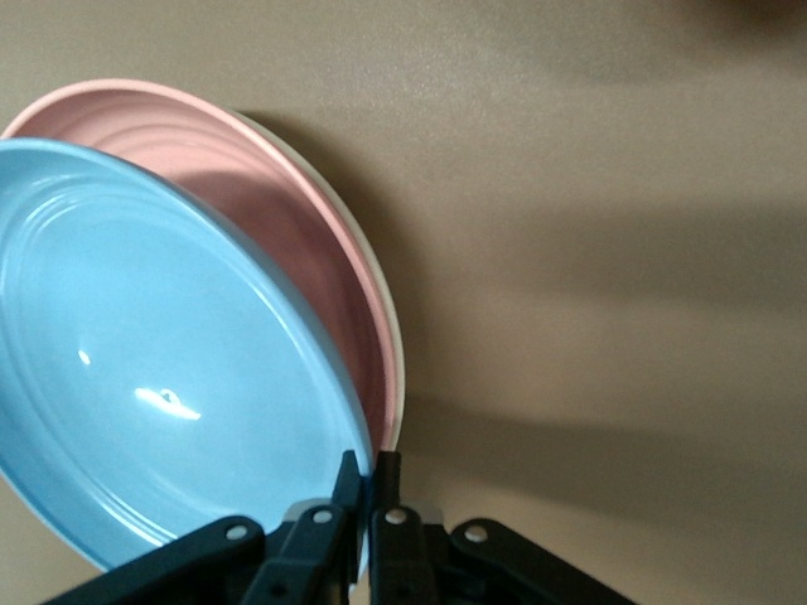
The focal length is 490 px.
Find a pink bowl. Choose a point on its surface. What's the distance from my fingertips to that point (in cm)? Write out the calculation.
Where the fingertips would meet: at (374, 482), depth ~ 16.4 cm
Pink bowl: at (203, 148), depth ~ 17.8 cm
Forward = object depth - fingertip depth = 17.8 - 16.4 = 1.4 cm
Right of the fingertips ~ -6.4 cm
Down from the fingertips ~ -11.7 cm
Total distance = sqrt(forward**2 + right**2 + down**2) = sqrt(1.4**2 + (-6.4)**2 + (-11.7)**2) = 13.4 cm
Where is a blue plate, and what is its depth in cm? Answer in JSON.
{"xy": [178, 396], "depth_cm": 18.8}
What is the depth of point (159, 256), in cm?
16.2
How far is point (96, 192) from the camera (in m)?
0.15
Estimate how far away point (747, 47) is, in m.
0.14
